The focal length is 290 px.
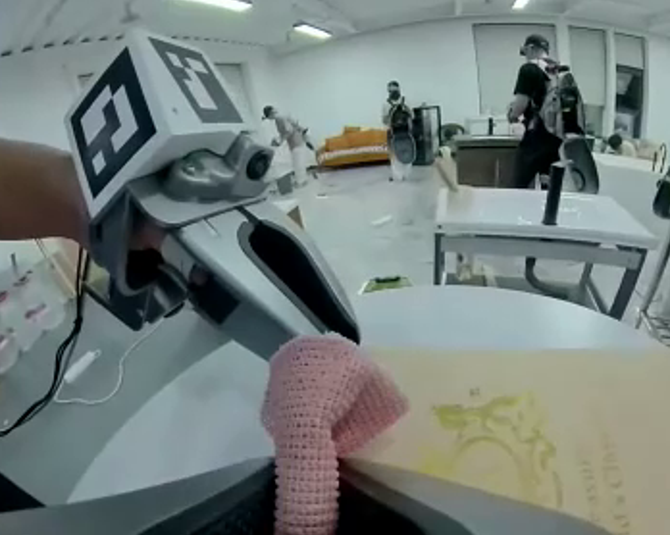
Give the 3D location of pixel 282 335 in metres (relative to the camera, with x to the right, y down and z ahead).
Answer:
(-0.024, 0.031, 0.126)

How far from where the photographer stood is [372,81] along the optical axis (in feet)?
16.637

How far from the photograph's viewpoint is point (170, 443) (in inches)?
6.85

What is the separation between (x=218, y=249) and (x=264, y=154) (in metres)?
0.065

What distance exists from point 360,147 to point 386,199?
7.647 feet

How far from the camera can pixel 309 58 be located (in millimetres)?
5082

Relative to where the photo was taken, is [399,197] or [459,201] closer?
[459,201]

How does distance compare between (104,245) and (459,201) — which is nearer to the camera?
(104,245)

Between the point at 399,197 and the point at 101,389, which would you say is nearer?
the point at 101,389

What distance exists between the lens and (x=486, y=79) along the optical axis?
15.046ft

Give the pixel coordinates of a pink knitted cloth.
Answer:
(314, 449)

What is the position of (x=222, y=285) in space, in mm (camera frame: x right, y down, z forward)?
(-50, 7, 123)

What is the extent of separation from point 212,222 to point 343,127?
616.3 cm

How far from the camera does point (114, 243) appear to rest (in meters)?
0.123

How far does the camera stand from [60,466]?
0.877 meters

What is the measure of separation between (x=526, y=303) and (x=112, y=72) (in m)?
0.333

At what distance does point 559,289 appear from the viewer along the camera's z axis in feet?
3.415

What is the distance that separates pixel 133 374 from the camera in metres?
1.441
